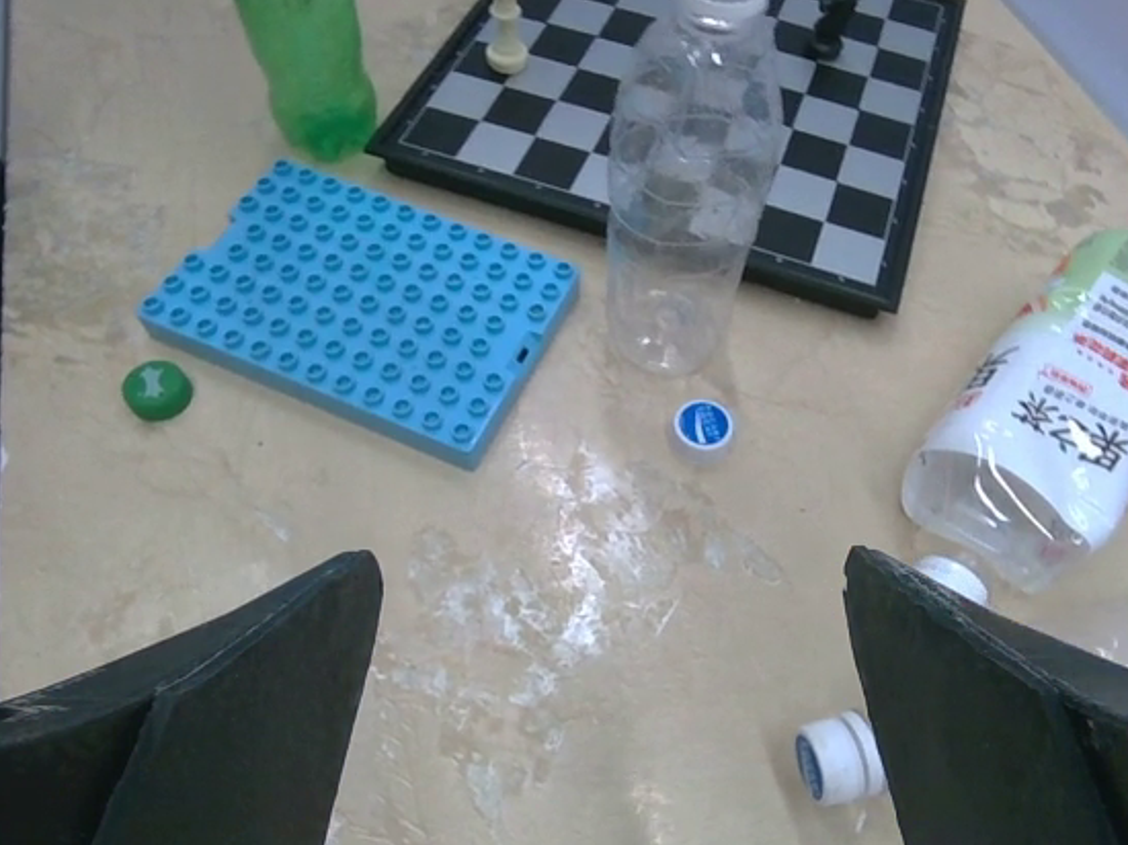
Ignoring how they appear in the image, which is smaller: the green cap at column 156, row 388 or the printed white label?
the green cap

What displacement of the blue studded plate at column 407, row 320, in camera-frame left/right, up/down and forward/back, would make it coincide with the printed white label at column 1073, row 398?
right by 0.301 m, down by 0.045 m, back by 0.067 m

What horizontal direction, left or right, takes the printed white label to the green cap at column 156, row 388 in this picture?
left

